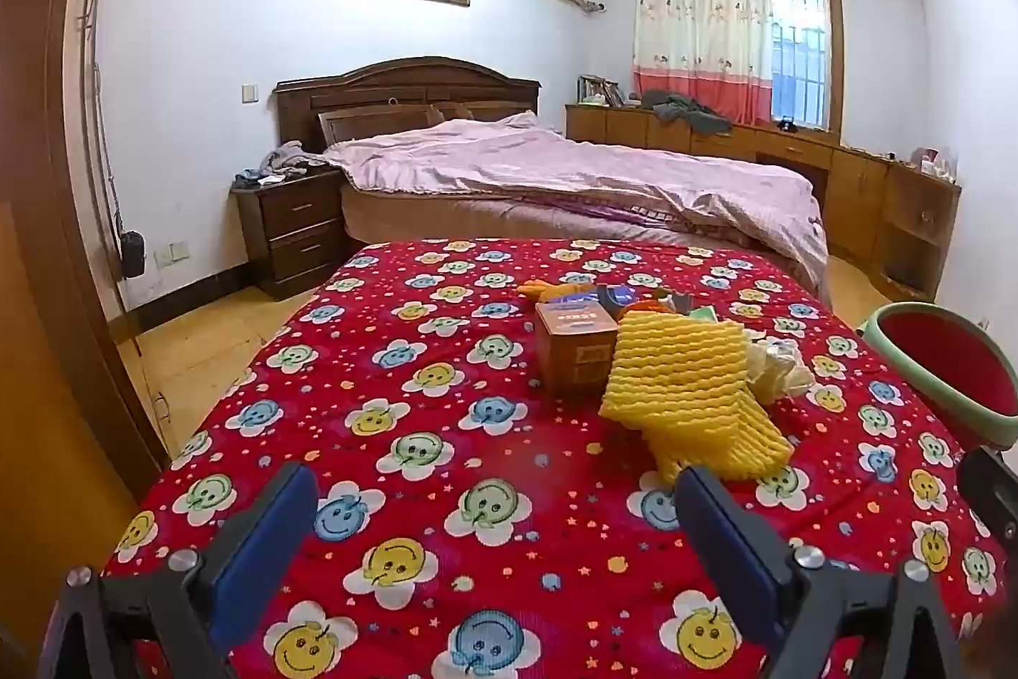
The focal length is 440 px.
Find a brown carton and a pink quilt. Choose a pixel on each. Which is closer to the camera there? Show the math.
Brown carton: pixel (572, 348), depth ~ 26.3 cm
Pink quilt: pixel (576, 177), depth ~ 128.8 cm
Compare the depths: 26.3 < 128.8
Answer: brown carton
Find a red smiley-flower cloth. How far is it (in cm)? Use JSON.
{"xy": [433, 441], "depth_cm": 24.4}
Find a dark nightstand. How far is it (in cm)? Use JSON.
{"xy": [291, 227], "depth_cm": 169.9}
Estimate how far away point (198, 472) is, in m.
0.211
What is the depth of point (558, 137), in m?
2.701
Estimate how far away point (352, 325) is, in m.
0.368
